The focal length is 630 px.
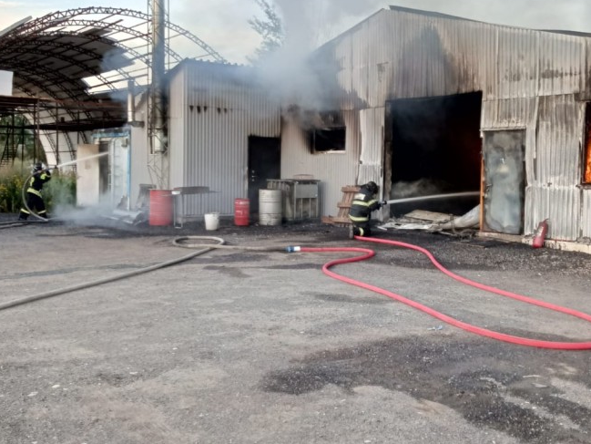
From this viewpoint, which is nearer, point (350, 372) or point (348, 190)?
point (350, 372)

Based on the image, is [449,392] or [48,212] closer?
[449,392]

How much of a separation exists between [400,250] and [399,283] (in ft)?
10.5

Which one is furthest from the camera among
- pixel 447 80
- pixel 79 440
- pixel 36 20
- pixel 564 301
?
pixel 36 20

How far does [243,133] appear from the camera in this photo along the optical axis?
56.1 feet

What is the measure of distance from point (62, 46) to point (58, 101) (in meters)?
4.61

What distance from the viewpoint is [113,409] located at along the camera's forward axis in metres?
4.11

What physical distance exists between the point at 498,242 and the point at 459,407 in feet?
27.7

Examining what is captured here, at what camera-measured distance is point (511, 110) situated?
11.8 metres

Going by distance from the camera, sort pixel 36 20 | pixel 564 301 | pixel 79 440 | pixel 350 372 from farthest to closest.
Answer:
pixel 36 20 > pixel 564 301 > pixel 350 372 > pixel 79 440

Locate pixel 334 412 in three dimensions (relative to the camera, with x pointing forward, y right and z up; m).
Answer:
(3.99, 0.25, -1.18)

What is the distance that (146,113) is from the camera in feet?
55.0

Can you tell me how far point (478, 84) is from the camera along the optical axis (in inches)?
487

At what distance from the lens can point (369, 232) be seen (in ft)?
41.3

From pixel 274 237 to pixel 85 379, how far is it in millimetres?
8655

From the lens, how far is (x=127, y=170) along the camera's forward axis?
17333 mm

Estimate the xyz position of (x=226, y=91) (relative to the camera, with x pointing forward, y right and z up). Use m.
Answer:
(16.67, -1.81, 3.44)

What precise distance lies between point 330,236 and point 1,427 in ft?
31.5

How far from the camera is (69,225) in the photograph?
1553 centimetres

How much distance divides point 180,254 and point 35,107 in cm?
1695

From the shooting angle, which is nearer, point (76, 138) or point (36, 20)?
point (36, 20)

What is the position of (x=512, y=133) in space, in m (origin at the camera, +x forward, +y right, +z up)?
(11.83, 4.20, 1.71)

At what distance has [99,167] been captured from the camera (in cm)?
1854
